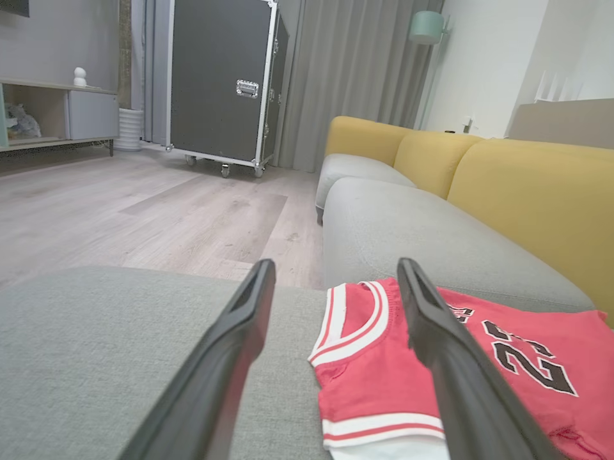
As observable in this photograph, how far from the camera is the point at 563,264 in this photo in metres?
0.774

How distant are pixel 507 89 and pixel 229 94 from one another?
1.852m

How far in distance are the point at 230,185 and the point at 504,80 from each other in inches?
75.25

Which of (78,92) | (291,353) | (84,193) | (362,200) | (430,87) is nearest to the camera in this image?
(291,353)

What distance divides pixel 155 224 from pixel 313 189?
4.960 feet

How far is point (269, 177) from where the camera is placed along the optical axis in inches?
113.58

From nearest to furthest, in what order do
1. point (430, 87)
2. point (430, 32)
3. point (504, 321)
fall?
point (504, 321)
point (430, 32)
point (430, 87)

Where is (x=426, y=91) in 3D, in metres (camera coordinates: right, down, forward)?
(1.248, -1.440, 3.199)

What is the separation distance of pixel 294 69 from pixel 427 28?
1.341m

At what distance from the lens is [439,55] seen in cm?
299.4

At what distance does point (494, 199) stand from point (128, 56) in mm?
3047

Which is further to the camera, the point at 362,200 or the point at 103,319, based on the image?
the point at 362,200

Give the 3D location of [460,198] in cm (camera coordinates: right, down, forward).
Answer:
(74.4, -15.4, 146.4)

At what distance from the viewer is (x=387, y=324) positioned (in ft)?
0.995

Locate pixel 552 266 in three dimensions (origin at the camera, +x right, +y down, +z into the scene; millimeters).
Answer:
(691, 101, 810)

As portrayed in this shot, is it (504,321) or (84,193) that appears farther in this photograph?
(84,193)

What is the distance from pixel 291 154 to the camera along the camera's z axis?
11.766 feet

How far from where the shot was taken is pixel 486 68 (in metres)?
2.017

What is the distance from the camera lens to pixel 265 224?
67.98 inches

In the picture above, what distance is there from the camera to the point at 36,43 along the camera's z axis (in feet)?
7.103

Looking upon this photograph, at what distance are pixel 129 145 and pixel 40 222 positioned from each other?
1.798m

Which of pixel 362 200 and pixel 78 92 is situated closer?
pixel 362 200

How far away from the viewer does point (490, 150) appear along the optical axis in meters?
1.304
